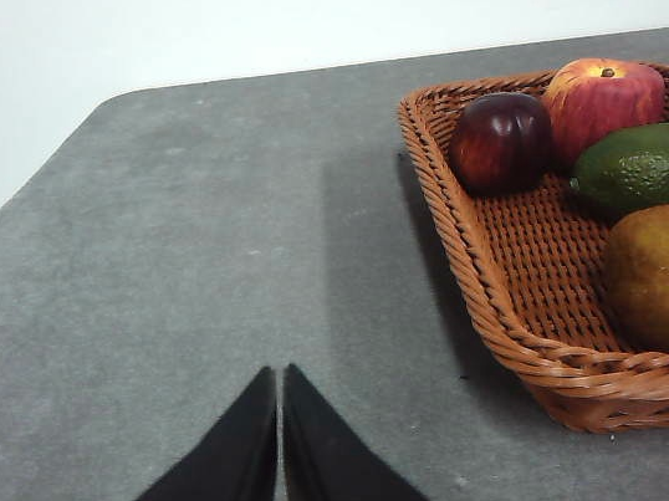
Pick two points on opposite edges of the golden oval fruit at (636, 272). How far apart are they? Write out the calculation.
True span ~ 5.8 cm
Edges: (636, 211), (636, 342)
Span in pixels = 342 - 211 = 131 px
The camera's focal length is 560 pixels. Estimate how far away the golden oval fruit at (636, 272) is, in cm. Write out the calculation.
Depth = focal length * true span / span in pixels = 560 * 5.8 / 131 = 24.8 cm
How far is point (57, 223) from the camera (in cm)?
44.6
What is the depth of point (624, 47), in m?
0.618
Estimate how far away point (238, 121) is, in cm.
59.4
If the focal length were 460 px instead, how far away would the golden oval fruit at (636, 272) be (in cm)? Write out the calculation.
Depth = focal length * true span / span in pixels = 460 * 5.8 / 131 = 20.4 cm
